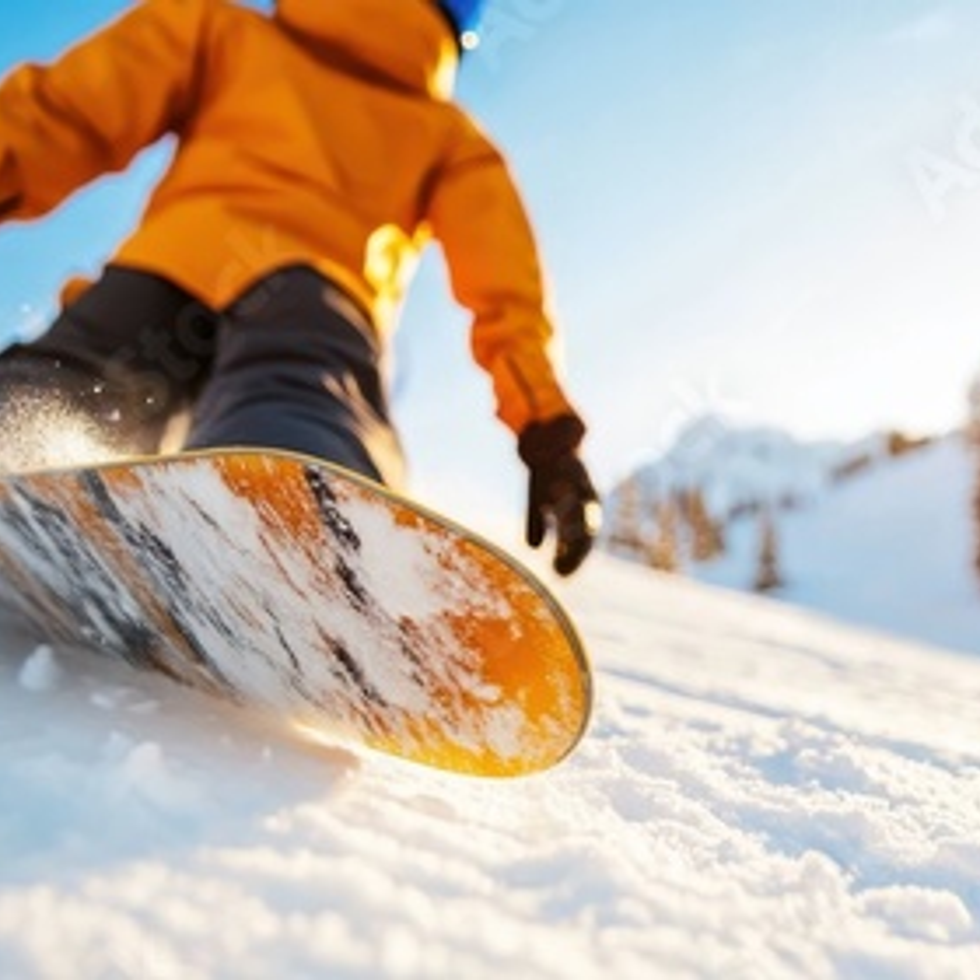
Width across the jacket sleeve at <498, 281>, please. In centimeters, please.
14.8 cm
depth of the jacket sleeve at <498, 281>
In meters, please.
1.682 m
